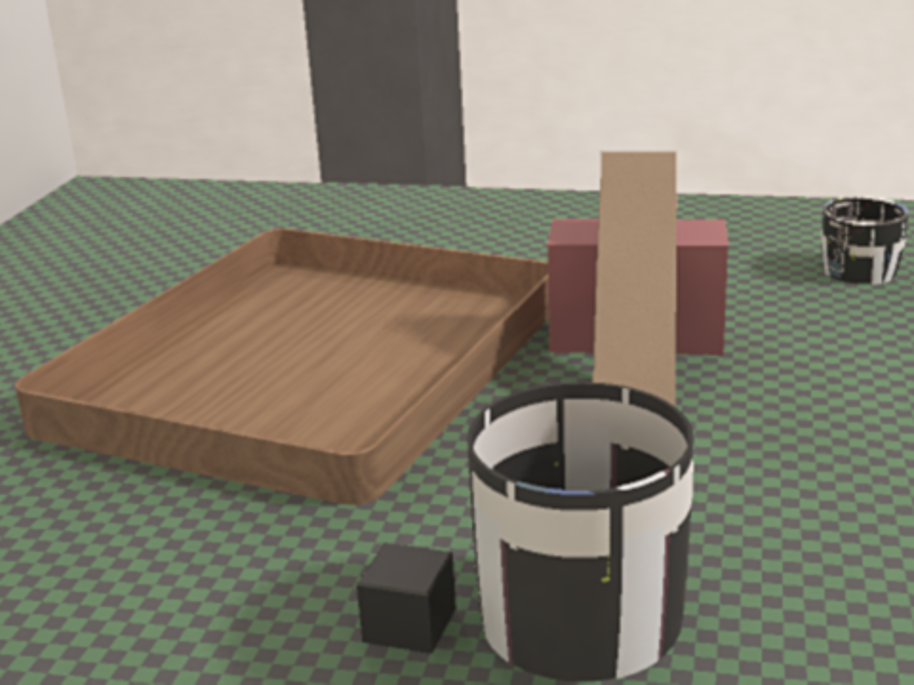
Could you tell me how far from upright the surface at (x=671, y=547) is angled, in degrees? 1 degree.
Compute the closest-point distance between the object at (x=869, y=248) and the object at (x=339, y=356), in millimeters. 182 millimeters.
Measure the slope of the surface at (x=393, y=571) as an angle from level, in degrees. 0 degrees.
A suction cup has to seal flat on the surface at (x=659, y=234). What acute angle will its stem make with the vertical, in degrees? 43 degrees.
